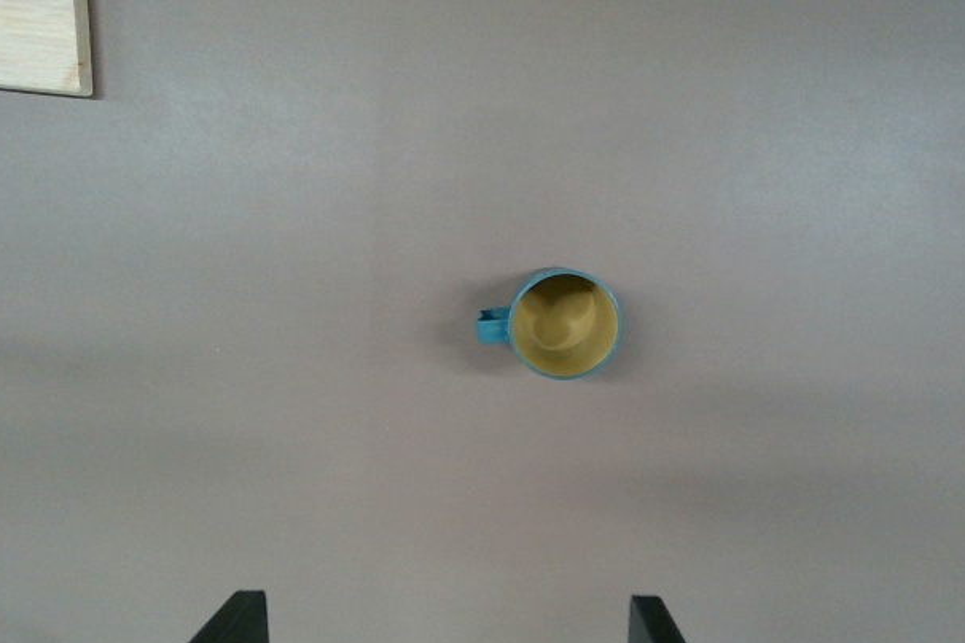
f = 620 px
Is the gap between the fingertips and the cup smaller than 0.3 meters? (yes/no)
Answer:
no
